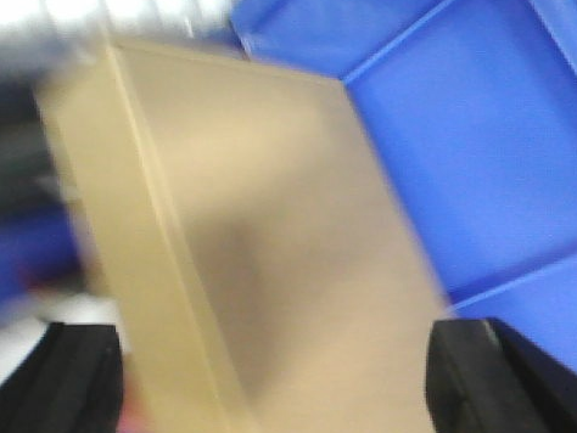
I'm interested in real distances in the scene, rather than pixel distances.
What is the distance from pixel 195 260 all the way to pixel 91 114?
0.230ft

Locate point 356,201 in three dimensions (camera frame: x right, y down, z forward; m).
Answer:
(0.033, -0.007, 0.293)

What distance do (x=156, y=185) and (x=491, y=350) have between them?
14.8cm

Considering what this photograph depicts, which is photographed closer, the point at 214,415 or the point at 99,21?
the point at 214,415

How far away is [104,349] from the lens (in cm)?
10.5

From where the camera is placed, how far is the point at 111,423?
10.8 cm

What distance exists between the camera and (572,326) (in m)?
0.289

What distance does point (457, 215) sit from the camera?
0.309 meters

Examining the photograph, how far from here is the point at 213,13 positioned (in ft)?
1.281

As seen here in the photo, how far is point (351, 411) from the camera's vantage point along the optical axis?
25.4 cm

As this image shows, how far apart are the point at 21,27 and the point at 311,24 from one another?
0.498 feet

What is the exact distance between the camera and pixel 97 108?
22.6cm

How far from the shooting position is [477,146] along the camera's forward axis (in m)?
0.294

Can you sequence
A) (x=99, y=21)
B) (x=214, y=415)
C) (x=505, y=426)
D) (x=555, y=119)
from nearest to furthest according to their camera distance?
(x=505, y=426) → (x=214, y=415) → (x=555, y=119) → (x=99, y=21)

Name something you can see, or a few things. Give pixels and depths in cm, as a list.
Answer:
- plain tan cardboard box (261, 287): 24.2 cm

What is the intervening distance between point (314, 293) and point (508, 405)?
7.11 inches

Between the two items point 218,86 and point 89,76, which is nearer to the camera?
point 89,76

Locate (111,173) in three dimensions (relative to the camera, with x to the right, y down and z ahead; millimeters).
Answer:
(-68, -17, 229)
